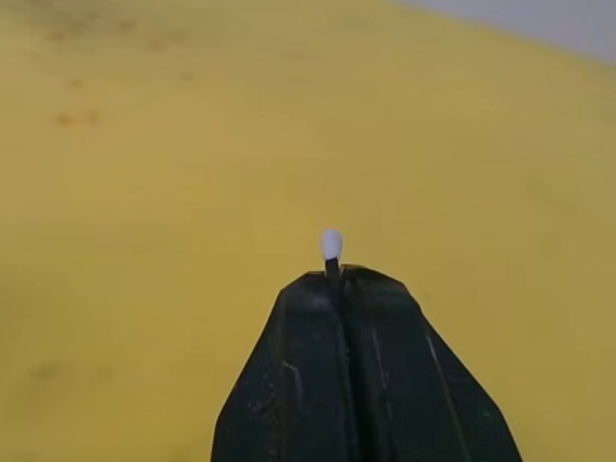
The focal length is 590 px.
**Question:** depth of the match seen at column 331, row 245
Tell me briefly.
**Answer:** It's about 12.3cm away.

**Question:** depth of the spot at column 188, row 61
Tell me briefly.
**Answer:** It's about 24.2cm away.

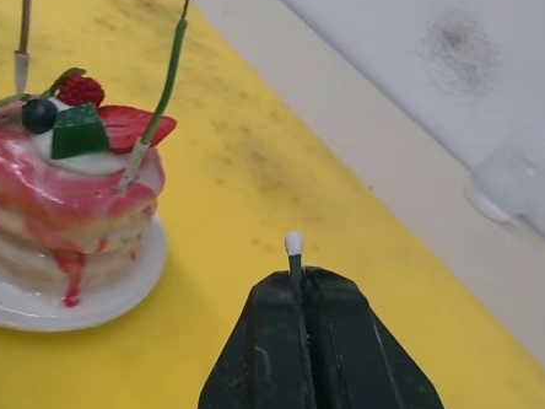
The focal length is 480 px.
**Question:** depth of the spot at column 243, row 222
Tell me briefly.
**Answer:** It's about 33.6cm away.

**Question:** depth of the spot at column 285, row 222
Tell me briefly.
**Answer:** It's about 35.9cm away.

